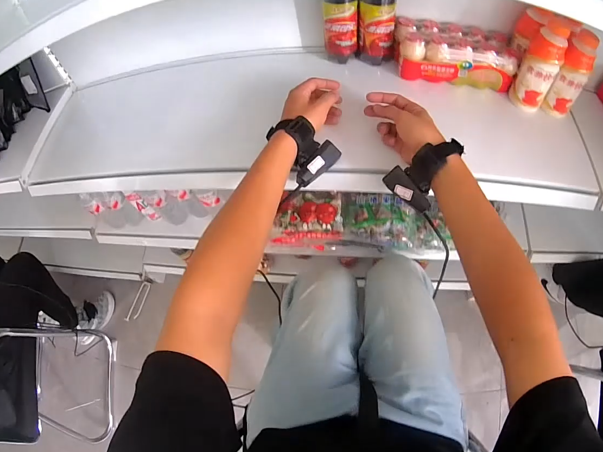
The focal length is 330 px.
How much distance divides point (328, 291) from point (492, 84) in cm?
50.5

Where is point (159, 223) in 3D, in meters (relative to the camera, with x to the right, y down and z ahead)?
(-0.378, -0.009, 0.832)

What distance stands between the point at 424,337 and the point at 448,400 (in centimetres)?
12.7

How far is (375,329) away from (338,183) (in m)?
0.28

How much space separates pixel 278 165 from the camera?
15.76 inches

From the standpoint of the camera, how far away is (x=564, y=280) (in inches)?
29.57

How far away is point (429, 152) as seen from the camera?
378 millimetres

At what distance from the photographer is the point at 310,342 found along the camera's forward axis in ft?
1.82

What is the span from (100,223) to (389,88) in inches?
32.57

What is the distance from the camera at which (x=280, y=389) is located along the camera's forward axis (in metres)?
0.51

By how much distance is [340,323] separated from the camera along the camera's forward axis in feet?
1.94

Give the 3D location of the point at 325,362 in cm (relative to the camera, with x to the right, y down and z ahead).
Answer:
(3.8, 23.0, 52.7)

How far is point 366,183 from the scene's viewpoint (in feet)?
1.54

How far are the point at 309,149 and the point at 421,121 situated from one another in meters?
0.16

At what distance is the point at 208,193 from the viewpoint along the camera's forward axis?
678 millimetres

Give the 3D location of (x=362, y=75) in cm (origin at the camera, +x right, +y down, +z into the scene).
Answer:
(11.3, -29.3, 59.1)

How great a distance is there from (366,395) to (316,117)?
0.43m

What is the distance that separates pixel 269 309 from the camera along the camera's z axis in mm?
1115
